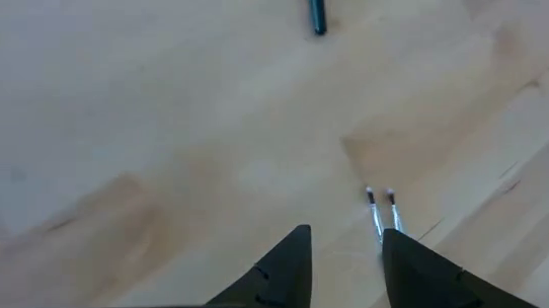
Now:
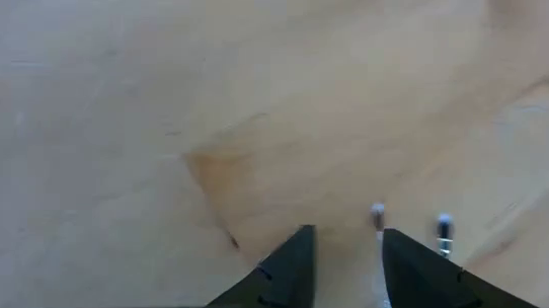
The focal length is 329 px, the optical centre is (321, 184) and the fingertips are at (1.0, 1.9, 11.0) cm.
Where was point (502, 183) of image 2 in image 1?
[508, 149]
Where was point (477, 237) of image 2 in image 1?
[494, 183]
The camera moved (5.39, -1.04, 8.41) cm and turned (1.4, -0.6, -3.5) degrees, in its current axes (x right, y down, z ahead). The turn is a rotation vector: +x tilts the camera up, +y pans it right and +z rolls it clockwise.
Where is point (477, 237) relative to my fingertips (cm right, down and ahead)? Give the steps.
Same point in image 1: (494, 183)
Lens distortion: small
Without the rotation = (494, 183) rotated by (-1.4, 0.6, 3.5) degrees = (498, 202)
Disparity in y = 202 - 237 = -35 px
Pixels from centre = 202 - 184 = 18 px
Depth = (focal length × move down - pixels from centre × move ahead) / disparity = (329 × (-1.04) - 18 × 8.41) / (-35) = (-342.16 - 151.38) / (-35) = -493.54 / (-35) = 14.1 cm
Right of the camera = (x - centre x) × depth / focal length = (477 - 321) × 14.1 / 329 = 6.7 cm
Down from the camera = (y - centre y) × depth / focal length = (237 - 184) × 14.1 / 329 = 2.3 cm
Offset = (right, down, depth) - fingertips = (6.7, 2.3, 14.1) - (1.0, 1.9, 11.0) = (5.7, 0.4, 3.1) cm
If I closed now, would that point be between the fingertips? no
